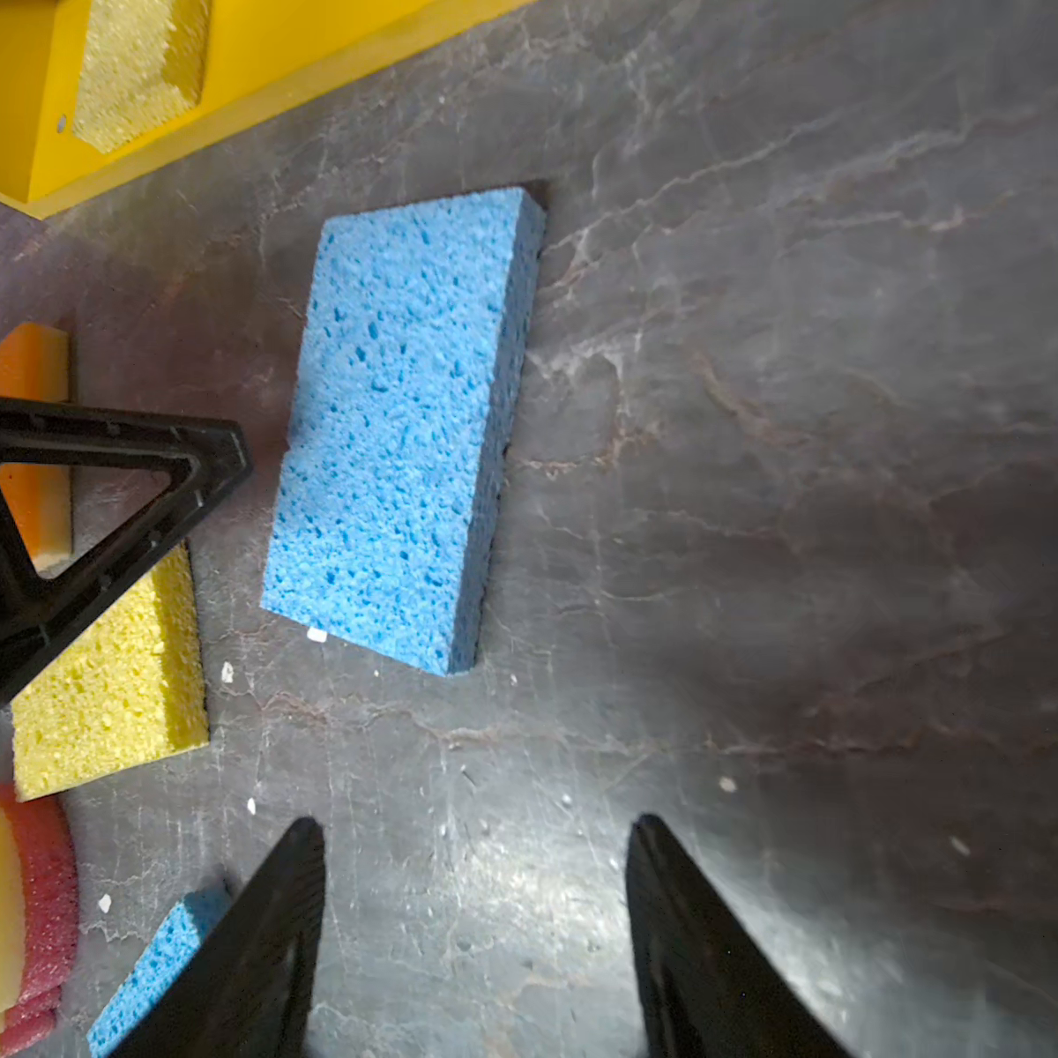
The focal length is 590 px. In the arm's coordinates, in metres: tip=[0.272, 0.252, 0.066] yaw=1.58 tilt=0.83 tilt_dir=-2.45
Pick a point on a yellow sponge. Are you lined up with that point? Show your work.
Yellow sponge: at (109, 711)
Where the gripper would land if lowered straight down: (601, 779)
Offset right in the picture ≈ -0.190 m
Offset up in the picture ≈ -0.001 m
Picture right, in the arm's axes = (cos(yaw), sin(yaw)) = (cos(1.58), sin(1.58)) = (-0.009, 1.000)
Picture up, in the arm's axes = (-sin(yaw), cos(yaw)) = (-1.000, -0.009)
Move = offset right × picture right + offset up × picture up = -0.190 × (-0.009, 1.000) + (-0.001) × (-1.000, -0.009) = (0.003, -0.190) m
New position = tip + move = (0.272, 0.252) + (0.003, -0.190) = (0.275, 0.062) m
Length of the move = √(0.003² + (-0.190)²) = 0.190 m
Lined up (within 0.02 m)? 0.190 ≥ 0.02, so no
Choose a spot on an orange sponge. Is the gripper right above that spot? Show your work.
Orange sponge: at (27, 368)
Where the gripper would land if lowered straight down: (601, 779)
Offset right in the picture ≈ -0.286 m
Offset up in the picture ≈ 0.146 m
Picture right, in the arm's axes = (cos(yaw), sin(yaw)) = (cos(1.58), sin(1.58)) = (-0.009, 1.000)
Picture up, in the arm's axes = (-sin(yaw), cos(yaw)) = (-1.000, -0.009)
Move = offset right × picture right + offset up × picture up = -0.286 × (-0.009, 1.000) + 0.146 × (-1.000, -0.009) = (-0.143, -0.287) m
New position = tip + move = (0.272, 0.252) + (-0.143, -0.287) = (0.129, -0.035) m
Length of the move = √((-0.143)² + (-0.287)²) = 0.321 m
Lined up (within 0.02 m)? 0.321 ≥ 0.02, so no
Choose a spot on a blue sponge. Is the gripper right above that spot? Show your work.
Blue sponge: at (427, 273)
Where the gripper would land if lowered straight down: (601, 779)
Offset right in the picture ≈ -0.042 m
Offset up in the picture ≈ 0.123 m
Picture right, in the arm's axes = (cos(yaw), sin(yaw)) = (cos(1.58), sin(1.58)) = (-0.009, 1.000)
Picture up, in the arm's axes = (-sin(yaw), cos(yaw)) = (-1.000, -0.009)
Move = offset right × picture right + offset up × picture up = -0.042 × (-0.009, 1.000) + 0.123 × (-1.000, -0.009) = (-0.123, -0.043) m
New position = tip + move = (0.272, 0.252) + (-0.123, -0.043) = (0.149, 0.209) m
Length of the move = √((-0.123)² + (-0.043)²) = 0.130 m
Lined up (within 0.02 m)? 0.130 ≥ 0.02, so no
